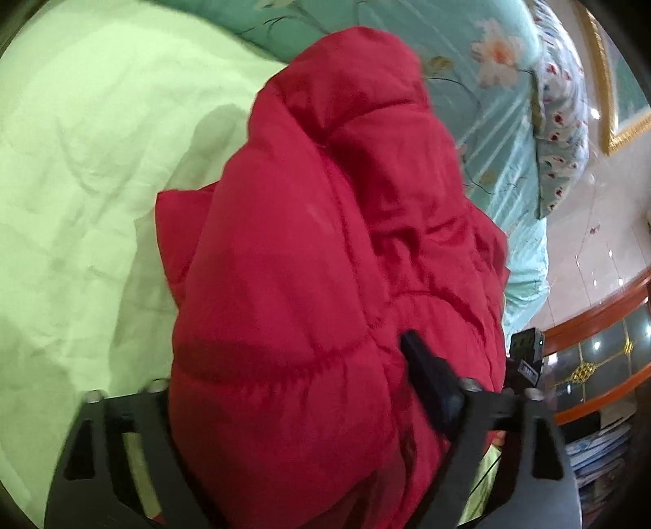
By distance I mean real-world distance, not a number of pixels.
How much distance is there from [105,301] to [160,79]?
0.440ft

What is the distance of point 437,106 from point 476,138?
0.330 feet

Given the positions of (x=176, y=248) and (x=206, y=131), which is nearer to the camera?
(x=176, y=248)

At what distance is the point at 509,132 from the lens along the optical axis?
26.7 centimetres

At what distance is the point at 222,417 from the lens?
0.050 m

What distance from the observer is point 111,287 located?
7.9 centimetres

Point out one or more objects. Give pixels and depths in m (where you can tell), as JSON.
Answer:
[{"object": "flowered pillow", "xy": [562, 122]}, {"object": "bulky red puffer jacket", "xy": [326, 252]}, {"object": "wooden cabinet", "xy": [602, 350]}, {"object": "teal floral quilt", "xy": [480, 81], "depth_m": 0.199}, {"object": "pale green bed sheet", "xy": [90, 171]}]

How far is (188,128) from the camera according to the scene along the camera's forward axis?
11.5 centimetres

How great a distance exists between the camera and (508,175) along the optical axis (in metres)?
0.355

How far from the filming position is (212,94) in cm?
12.8

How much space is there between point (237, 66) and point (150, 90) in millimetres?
83

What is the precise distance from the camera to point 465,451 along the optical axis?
0.041 metres

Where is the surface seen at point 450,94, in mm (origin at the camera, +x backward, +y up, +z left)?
(-225, 215, -169)

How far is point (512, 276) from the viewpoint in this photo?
72.7 centimetres

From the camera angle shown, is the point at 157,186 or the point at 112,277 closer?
the point at 112,277

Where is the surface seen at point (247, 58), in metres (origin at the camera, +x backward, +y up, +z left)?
(-0.157, 0.180, 0.059)

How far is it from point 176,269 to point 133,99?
0.106m

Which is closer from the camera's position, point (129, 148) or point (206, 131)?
point (129, 148)
